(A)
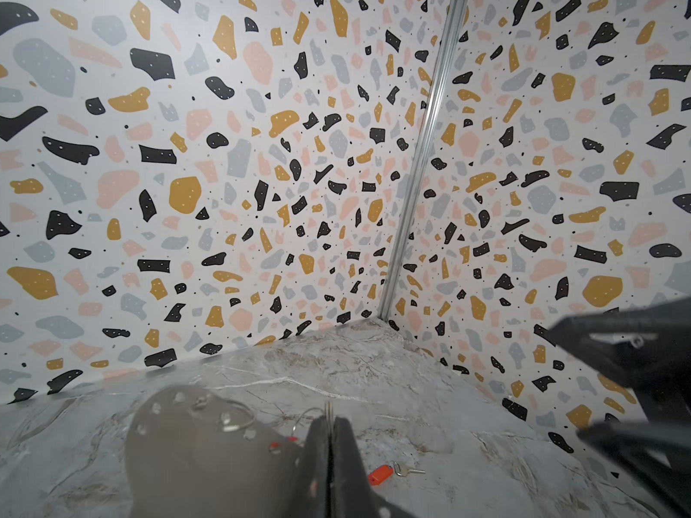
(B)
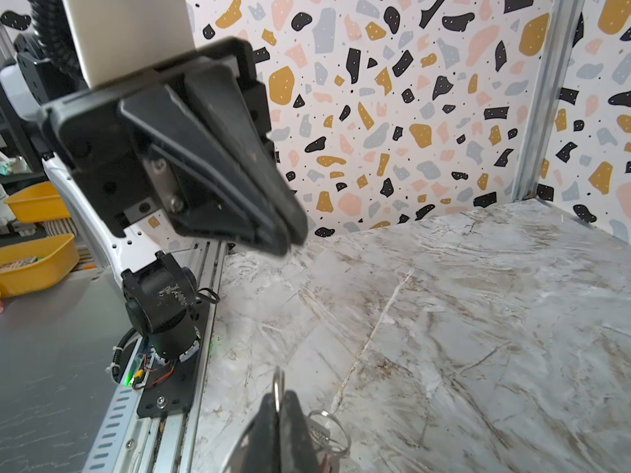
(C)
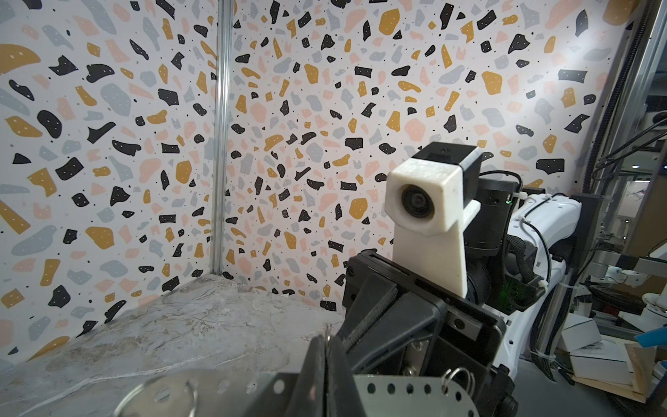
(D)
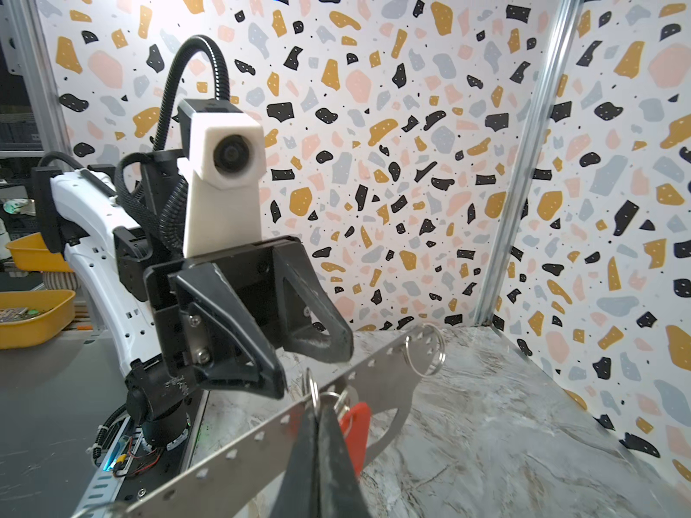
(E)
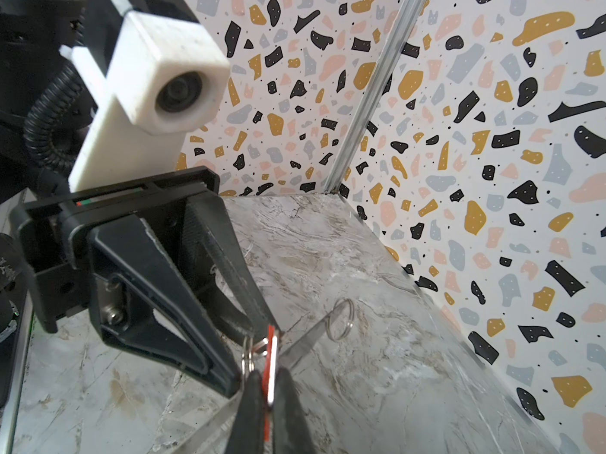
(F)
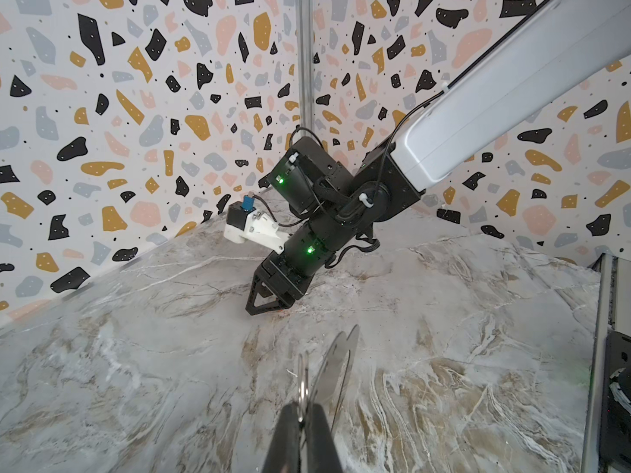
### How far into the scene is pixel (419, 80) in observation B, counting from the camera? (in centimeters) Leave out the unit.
65.7

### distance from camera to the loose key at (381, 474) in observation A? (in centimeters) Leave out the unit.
45.4

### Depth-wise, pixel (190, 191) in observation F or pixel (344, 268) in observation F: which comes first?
pixel (344, 268) in observation F

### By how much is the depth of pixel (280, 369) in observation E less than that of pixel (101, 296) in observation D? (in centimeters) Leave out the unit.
27.7

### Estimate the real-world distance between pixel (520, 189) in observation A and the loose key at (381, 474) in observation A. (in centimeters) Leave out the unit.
65.7

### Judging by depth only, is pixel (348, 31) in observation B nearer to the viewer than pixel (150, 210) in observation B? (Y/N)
N.

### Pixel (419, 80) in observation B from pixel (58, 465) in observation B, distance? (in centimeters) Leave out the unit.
82.7

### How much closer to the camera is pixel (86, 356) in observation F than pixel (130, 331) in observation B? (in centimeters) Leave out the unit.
7.4

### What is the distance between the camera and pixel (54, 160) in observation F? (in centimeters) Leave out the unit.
46.2

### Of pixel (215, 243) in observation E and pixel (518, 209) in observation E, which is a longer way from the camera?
pixel (518, 209) in observation E

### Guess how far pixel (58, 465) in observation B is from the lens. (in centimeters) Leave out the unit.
32.6

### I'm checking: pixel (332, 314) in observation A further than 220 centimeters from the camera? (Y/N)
N.

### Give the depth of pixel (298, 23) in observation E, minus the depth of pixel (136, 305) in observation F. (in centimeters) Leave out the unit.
12.5

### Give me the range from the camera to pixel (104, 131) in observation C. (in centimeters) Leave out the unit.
50.0

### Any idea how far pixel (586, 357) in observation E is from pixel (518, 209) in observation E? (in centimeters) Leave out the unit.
23.7

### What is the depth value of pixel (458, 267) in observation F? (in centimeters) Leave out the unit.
54.9

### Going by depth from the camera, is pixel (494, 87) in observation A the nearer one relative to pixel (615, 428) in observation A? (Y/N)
N.

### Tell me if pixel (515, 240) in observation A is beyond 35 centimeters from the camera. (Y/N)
Y.

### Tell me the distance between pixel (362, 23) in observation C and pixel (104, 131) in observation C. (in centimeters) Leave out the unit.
70.5

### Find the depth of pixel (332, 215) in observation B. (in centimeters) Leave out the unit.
75.7

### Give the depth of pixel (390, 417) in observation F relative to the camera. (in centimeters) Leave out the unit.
33.8

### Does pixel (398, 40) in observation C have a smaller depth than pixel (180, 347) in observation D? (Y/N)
N.

